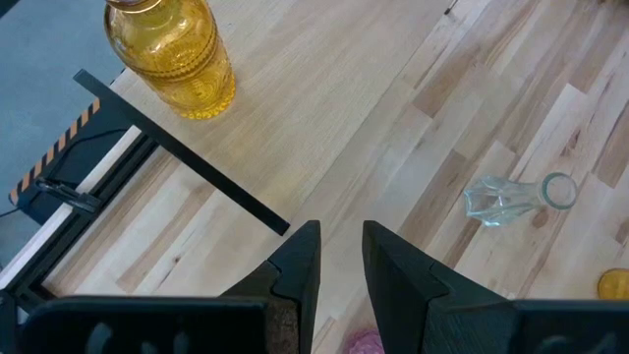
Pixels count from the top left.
[request] Guess how far point (x=55, y=188) is from the lens. Tell me briefly.
[reply] The photo places point (x=55, y=188) at a depth of 0.367 meters.
[request] Camera-to-point (x=353, y=331) range? Tell me briefly.
[reply] Measured from the camera, point (x=353, y=331) is 0.395 meters away.
[request] From where the camera is, is point (x=166, y=41) the more distant one compared to point (x=447, y=166)? (yes/no)
[reply] no
[request] Is point (x=108, y=221) more than 0.2 meters from where the picture was taken? (yes/no)
[reply] yes
[request] How much is the distance from point (x=55, y=188) to point (x=108, y=221)? Use a full sentence.
[reply] The direct distance between point (x=55, y=188) and point (x=108, y=221) works out to 0.068 meters.
[request] If I'm looking through this camera, how far away is point (x=229, y=99)? Tell me briefly.
[reply] The distance between the lens and point (x=229, y=99) is 0.275 meters.
[request] Is the camera more than 0.8 meters away from point (x=533, y=268)? (yes/no)
[reply] no
